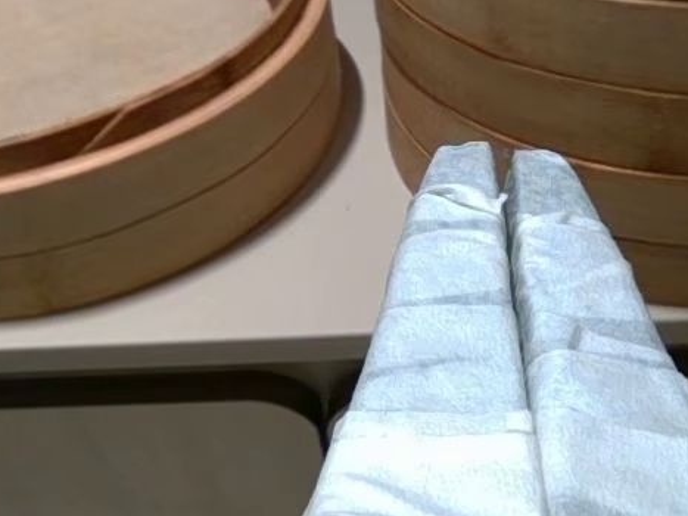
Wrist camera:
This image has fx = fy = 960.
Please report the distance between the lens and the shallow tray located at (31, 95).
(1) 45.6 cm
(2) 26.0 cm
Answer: 1
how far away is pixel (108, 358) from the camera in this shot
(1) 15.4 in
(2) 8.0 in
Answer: 1
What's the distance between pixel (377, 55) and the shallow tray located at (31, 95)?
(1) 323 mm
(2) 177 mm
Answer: 2
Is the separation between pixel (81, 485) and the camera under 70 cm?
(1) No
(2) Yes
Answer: 2
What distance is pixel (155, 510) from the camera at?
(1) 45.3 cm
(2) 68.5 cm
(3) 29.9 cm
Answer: 1
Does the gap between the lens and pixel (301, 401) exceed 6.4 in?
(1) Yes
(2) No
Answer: 1
